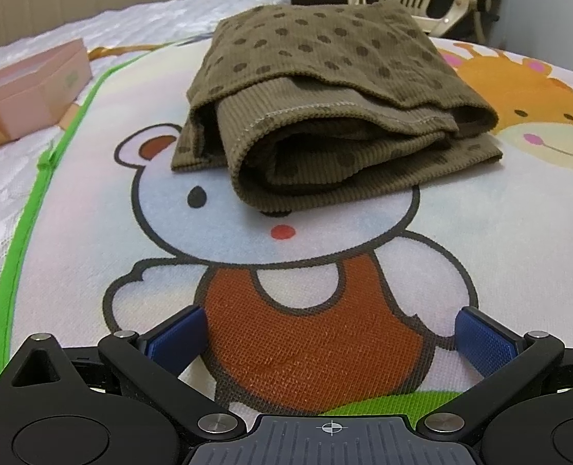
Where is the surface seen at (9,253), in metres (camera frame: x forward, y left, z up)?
(0.188, 0.166, -0.014)

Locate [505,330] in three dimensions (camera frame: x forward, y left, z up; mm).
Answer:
(105, -68, -32)

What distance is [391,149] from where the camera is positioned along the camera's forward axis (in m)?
0.23

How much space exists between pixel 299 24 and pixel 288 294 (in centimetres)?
21.1

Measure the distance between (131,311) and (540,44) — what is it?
1446mm

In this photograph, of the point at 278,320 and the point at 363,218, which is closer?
the point at 278,320

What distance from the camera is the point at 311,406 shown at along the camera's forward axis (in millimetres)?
138

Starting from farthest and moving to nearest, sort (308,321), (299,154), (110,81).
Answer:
(110,81)
(299,154)
(308,321)

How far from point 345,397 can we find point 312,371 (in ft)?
0.06

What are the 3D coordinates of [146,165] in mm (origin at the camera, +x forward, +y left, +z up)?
(266, 102, 47)

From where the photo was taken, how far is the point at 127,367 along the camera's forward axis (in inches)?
3.28

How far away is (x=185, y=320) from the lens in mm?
142

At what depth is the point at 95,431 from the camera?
59 mm

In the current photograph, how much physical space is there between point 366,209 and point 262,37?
0.15m

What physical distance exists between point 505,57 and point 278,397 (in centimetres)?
49.5

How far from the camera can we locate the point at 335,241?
8.02 inches

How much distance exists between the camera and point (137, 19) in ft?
3.10

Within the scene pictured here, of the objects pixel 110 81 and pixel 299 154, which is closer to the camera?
pixel 299 154

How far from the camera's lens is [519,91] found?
35.3cm

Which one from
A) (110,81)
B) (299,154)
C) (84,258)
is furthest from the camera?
(110,81)

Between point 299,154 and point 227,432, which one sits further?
point 299,154

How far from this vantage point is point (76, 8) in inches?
48.05
